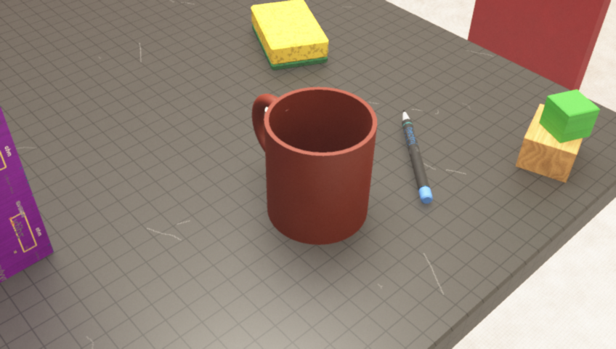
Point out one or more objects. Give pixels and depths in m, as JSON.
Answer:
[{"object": "cube", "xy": [569, 115], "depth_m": 0.486}, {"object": "pen", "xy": [416, 160], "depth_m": 0.520}]

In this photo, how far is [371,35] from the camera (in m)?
0.682

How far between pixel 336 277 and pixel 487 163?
175 mm

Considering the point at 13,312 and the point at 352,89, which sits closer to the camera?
the point at 13,312

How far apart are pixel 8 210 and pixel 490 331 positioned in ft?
4.025

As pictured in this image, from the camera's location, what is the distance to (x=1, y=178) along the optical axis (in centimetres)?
39.3

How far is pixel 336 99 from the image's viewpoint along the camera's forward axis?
1.523 ft

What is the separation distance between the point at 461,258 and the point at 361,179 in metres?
0.093

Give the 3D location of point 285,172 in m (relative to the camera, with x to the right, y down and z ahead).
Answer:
(-0.015, -0.001, 0.427)

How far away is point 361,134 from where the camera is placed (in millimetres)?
466

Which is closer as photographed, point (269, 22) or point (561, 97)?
point (561, 97)

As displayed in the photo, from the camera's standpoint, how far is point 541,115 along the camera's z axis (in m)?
0.517

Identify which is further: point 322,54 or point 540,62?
point 540,62

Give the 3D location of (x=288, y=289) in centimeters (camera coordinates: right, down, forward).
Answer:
(-1.3, 7.7, 43.3)

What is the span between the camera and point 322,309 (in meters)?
0.421

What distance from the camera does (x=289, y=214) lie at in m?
0.451

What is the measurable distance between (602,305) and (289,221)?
1.272 metres

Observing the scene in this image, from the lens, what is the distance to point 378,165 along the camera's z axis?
528mm
